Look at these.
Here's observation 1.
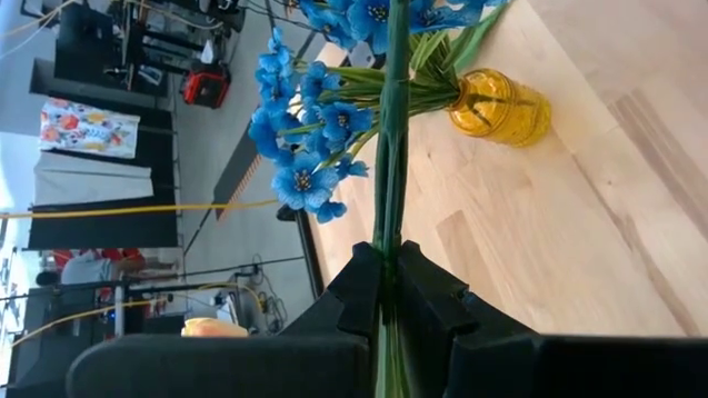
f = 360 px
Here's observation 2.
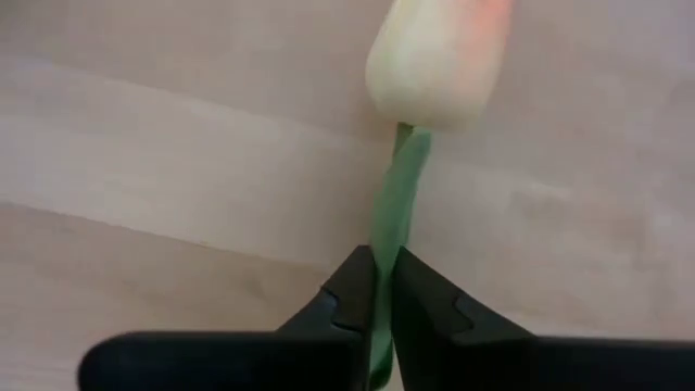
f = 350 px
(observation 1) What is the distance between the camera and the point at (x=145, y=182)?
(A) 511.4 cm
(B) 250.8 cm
(A) 511.4 cm
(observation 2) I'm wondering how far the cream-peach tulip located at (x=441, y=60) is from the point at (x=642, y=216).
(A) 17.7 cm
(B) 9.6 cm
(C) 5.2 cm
(B) 9.6 cm
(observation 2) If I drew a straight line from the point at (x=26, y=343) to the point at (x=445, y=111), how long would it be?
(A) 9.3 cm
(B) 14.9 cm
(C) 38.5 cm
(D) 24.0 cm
(B) 14.9 cm
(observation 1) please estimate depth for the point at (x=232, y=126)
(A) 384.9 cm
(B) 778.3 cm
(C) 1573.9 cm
(A) 384.9 cm
